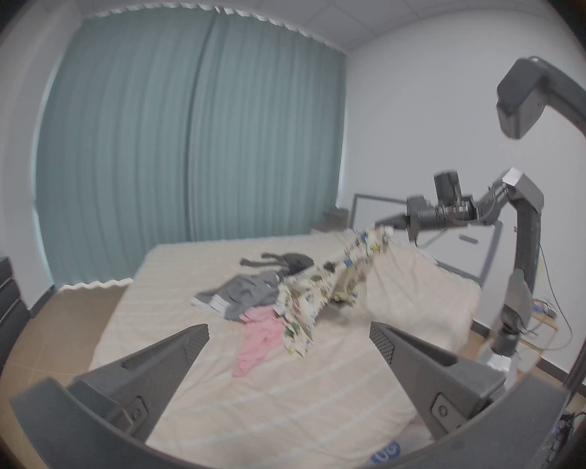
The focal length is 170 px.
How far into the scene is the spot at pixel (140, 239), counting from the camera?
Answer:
Around 1210 mm.
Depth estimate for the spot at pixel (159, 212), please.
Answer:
Around 1248 mm.
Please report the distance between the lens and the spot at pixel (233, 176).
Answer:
Around 1509 mm.
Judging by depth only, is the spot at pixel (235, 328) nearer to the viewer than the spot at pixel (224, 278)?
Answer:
Yes.
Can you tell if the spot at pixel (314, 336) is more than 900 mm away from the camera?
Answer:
No.
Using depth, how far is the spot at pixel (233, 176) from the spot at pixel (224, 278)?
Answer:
Around 1052 mm.
